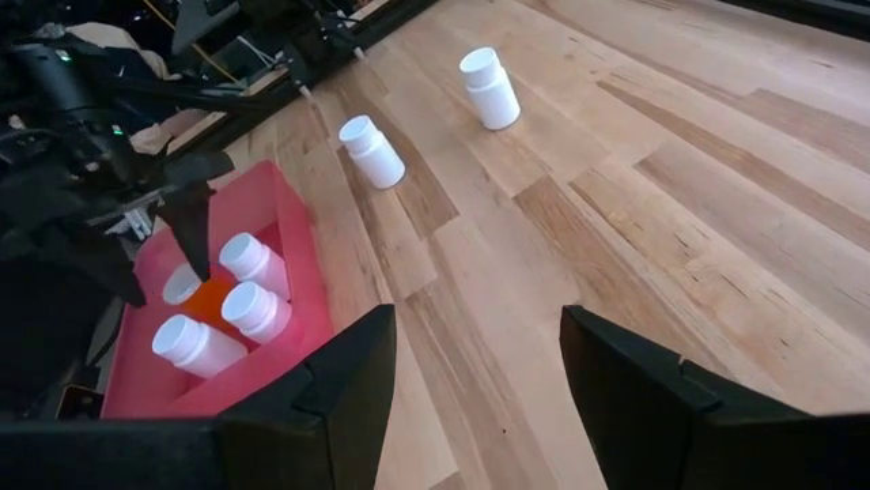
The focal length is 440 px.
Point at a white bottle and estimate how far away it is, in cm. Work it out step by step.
Pixel: (188, 342)
Endpoints: (187, 371), (209, 327)
Span in pixels = √((209 - 187)² + (371 - 327)²) = 49 px
Physical span ≈ 3.9 cm
Depth = focal length · physical span / span in pixels = 440 · 3.9 / 49 = 35.0 cm
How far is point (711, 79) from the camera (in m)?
0.366
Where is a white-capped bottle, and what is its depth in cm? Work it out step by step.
Pixel: (360, 136)
Endpoints: (349, 122), (395, 183)
Span in pixels = √((395 - 349)² + (183 - 122)²) = 76 px
Physical span ≈ 7.6 cm
Depth = focal length · physical span / span in pixels = 440 · 7.6 / 76 = 44.0 cm
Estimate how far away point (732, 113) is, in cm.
33.7
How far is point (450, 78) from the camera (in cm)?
55.3
